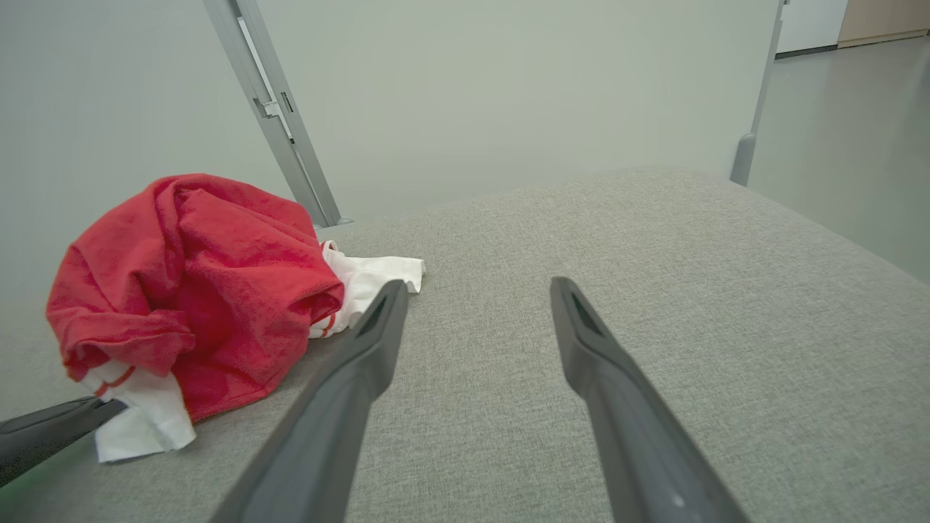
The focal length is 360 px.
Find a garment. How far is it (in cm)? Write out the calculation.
Location: (197, 283)
Edges: (147, 187), (277, 386)
Size in the image = √((277 - 147)² + (386 - 187)²) = 238 px
Actual size ≈ 13.8 cm
Depth = focal length · actual size / size in the image = 360 · 13.8 / 238 = 20.9 cm
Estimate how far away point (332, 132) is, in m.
0.677
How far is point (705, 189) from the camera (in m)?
0.376
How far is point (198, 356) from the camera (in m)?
0.214
